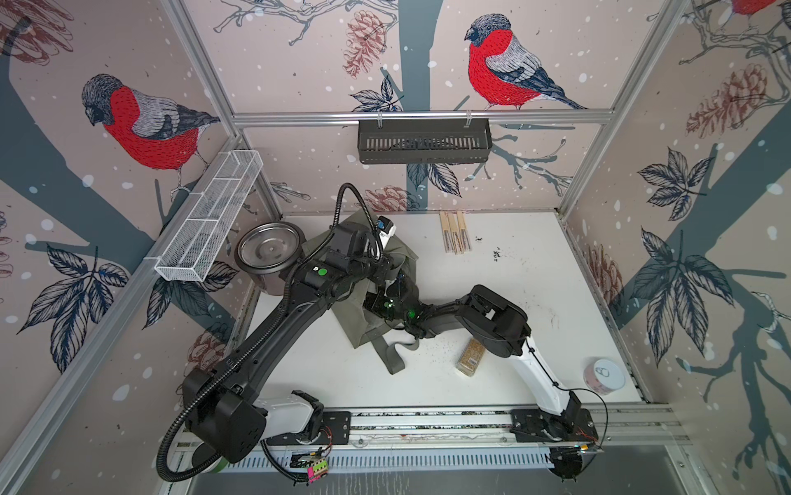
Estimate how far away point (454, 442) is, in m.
0.738
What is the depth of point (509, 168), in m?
1.129
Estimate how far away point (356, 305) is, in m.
0.747
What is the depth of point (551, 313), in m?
0.948
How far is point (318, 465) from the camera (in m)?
0.679
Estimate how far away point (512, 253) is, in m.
1.103
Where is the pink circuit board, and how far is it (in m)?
(316, 466), 0.679 m
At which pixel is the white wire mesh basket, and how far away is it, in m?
(220, 198), 0.845 m
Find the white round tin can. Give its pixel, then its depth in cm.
(601, 376), 77.4 cm
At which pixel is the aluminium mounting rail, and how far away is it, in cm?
(619, 426), 76.3 cm
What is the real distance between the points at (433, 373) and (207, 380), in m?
0.585
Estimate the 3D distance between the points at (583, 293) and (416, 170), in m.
0.717
